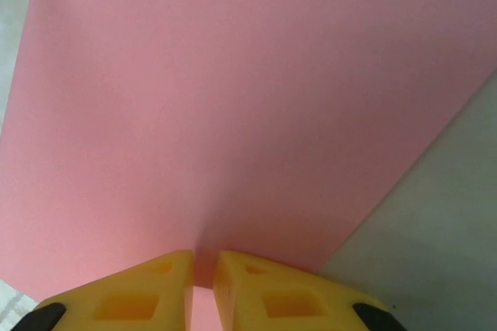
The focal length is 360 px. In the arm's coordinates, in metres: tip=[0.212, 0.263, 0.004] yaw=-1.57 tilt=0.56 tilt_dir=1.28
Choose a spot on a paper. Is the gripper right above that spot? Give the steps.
Paper: at (233, 78)
Where the gripper would land: (211, 266)
Gap right in the image ≈ 0.007 m
Gap up in the image ≈ 0.050 m
Image right, in the arm's axes = (cos(yaw), sin(yaw)) = (cos(-1.57), sin(-1.57)) = (0.001, -1.000)
Image up, in the arm's axes = (-sin(yaw), cos(yaw)) = (1.000, 0.001)
Move = gap right * image right + gap up * image up = 0.007 * (0.001, -1.000) + 0.050 * (1.000, 0.001) = (0.050, -0.007) m
Target = tip + move = (0.212, 0.263) + (0.050, -0.007) = (0.262, 0.256) m
Length of the move = sqrt(0.050^2 + (-0.007)^2) = 0.050 m
Lined up (within 0.02 m)? 0.050 >= 0.02, so no
